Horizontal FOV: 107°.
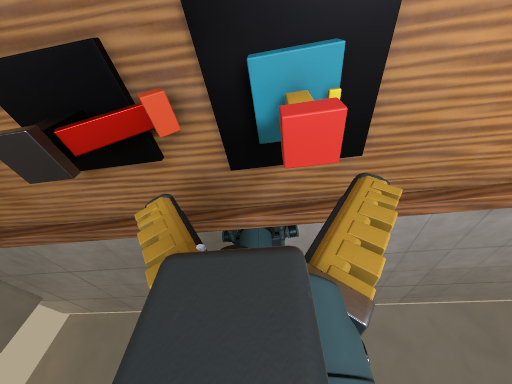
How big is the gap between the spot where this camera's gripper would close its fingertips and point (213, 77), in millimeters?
216

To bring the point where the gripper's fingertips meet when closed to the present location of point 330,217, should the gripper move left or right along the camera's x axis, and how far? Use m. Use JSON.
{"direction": "right", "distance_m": 0.033}

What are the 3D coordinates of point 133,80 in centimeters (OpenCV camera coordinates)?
(-17.7, -16.1, 27.6)

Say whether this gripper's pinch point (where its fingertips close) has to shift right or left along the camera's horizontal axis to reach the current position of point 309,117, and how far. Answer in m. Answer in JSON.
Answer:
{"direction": "right", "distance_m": 0.039}

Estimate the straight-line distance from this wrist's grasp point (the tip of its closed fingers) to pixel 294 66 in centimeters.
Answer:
18.3

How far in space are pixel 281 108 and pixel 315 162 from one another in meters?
0.058

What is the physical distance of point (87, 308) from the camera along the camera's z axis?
137.41 inches

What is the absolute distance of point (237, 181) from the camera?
1.312 feet

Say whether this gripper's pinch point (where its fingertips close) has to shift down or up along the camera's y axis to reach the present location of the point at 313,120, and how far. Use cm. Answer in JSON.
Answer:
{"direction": "up", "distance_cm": 6.3}

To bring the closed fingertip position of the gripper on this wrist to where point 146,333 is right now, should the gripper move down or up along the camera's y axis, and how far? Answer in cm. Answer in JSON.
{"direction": "down", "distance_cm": 1.7}

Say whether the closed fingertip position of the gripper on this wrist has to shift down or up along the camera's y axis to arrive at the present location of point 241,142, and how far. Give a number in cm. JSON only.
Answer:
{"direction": "up", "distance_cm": 9.0}

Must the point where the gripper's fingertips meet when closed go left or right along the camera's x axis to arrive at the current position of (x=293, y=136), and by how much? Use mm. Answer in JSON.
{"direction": "right", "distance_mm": 28}

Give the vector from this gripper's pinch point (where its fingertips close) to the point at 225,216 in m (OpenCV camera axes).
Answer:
(-0.074, 0.050, 0.308)

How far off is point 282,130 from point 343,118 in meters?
0.049

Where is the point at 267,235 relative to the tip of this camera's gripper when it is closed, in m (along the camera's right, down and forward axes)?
(0.051, 0.203, 0.786)

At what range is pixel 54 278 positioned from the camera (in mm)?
2626

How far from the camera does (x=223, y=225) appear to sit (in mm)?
445

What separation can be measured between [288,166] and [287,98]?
91 millimetres

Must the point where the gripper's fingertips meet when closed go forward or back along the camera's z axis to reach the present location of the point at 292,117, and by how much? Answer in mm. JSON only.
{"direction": "forward", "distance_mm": 23}

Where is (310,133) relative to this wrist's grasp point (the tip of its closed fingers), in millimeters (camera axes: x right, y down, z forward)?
(42, -55, 32)
